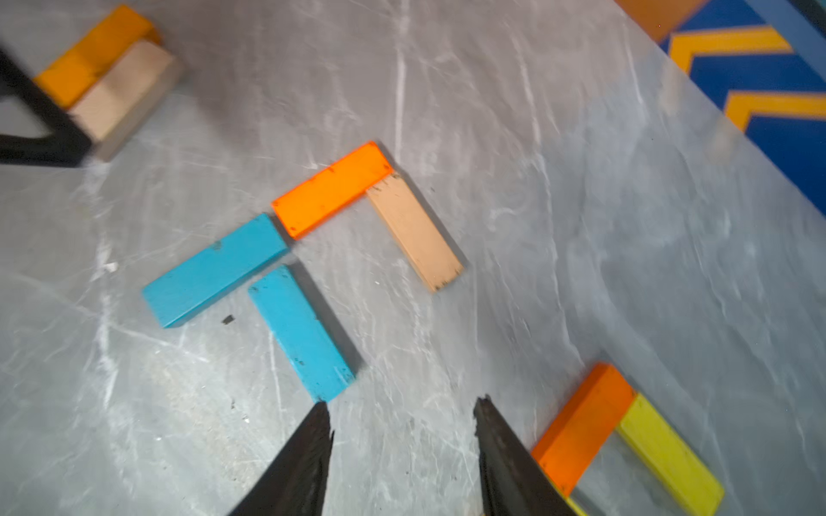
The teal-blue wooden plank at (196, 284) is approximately 31 millimeters in width.
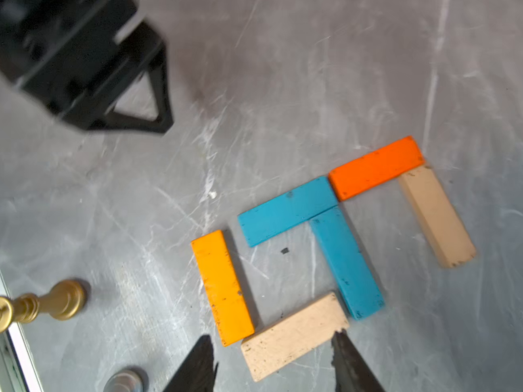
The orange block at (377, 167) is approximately 29 millimeters in width.
